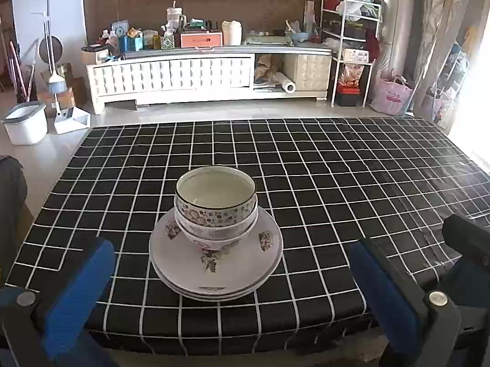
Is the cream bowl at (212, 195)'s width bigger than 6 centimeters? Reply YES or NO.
YES.
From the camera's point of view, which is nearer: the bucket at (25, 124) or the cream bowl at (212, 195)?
The cream bowl.
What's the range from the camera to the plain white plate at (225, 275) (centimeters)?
33.5 centimeters.
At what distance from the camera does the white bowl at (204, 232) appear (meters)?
0.318 meters.
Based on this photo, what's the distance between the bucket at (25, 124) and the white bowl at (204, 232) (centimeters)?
160.8 centimeters.
